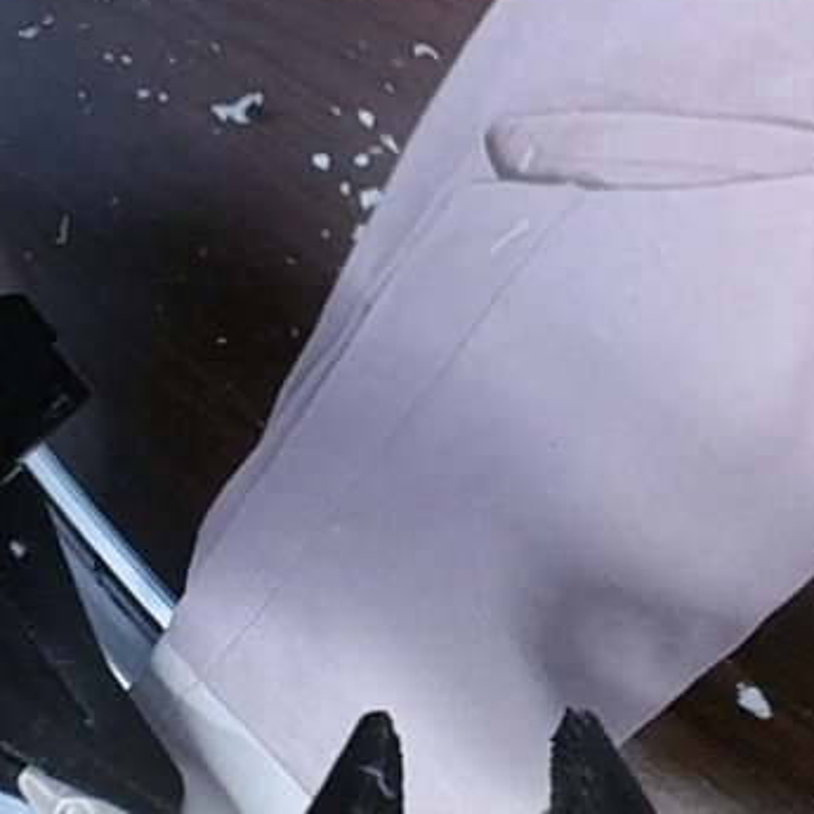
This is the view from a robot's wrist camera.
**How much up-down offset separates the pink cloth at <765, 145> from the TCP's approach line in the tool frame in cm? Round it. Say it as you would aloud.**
Six centimetres up

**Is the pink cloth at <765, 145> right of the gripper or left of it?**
Right

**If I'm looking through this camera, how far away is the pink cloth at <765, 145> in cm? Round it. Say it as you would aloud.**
Thirteen centimetres

